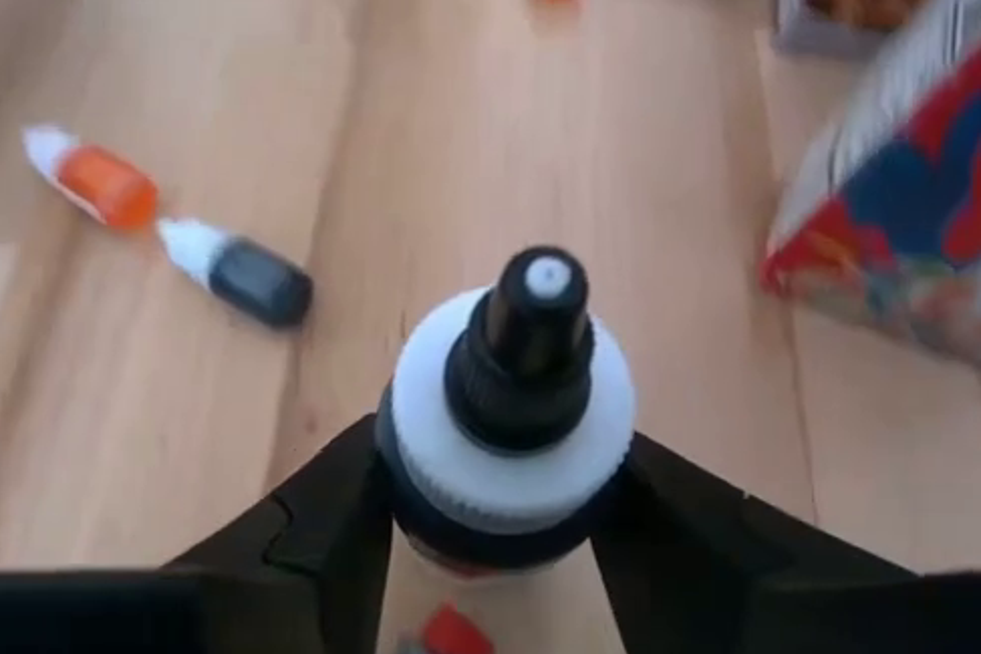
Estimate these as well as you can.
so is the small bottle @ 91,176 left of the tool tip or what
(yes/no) yes
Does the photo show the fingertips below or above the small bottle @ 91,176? below
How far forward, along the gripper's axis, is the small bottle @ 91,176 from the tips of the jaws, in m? 0.096
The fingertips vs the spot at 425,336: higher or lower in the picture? lower
